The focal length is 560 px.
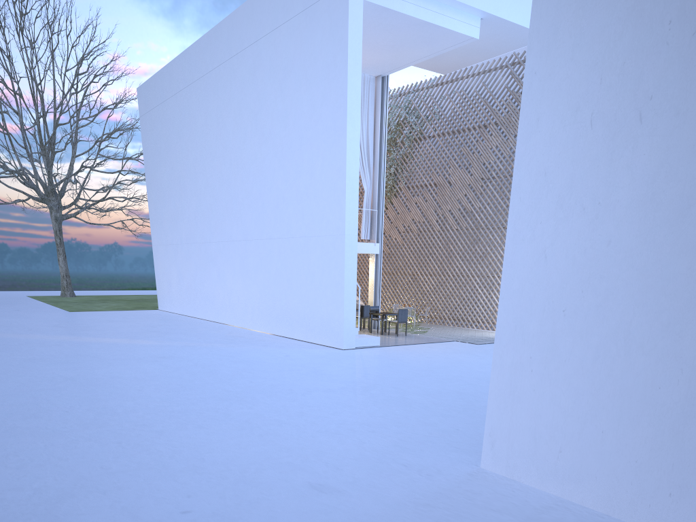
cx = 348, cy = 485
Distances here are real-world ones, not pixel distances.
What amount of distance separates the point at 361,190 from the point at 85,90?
1004 cm

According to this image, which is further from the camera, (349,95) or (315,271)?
(315,271)

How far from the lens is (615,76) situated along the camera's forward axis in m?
2.13

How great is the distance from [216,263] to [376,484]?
28.2 ft

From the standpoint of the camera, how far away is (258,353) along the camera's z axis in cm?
697

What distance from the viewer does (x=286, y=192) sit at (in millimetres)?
7727

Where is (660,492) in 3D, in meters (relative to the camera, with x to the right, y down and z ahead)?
(1.29, 0.03, 2.30)

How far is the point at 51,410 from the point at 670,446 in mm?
3936

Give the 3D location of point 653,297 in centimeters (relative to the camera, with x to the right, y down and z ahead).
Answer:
(119, -73, 218)

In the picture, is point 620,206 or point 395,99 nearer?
point 620,206

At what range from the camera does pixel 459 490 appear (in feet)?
9.07

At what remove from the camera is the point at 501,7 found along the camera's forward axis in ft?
22.8

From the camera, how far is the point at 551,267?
8.22ft

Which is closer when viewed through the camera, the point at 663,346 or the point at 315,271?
the point at 663,346

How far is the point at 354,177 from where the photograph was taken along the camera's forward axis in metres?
6.69

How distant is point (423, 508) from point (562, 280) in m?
1.18

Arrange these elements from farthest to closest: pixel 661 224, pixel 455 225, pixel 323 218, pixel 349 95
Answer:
1. pixel 455 225
2. pixel 323 218
3. pixel 349 95
4. pixel 661 224

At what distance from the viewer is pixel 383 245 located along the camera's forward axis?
1153cm

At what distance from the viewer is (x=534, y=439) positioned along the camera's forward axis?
2.76m

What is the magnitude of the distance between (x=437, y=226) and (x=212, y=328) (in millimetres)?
4625

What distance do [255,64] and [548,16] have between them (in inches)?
277

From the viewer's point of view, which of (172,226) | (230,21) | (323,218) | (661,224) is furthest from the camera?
(172,226)

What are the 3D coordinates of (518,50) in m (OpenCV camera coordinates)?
(2.98, -7.60, 9.76)
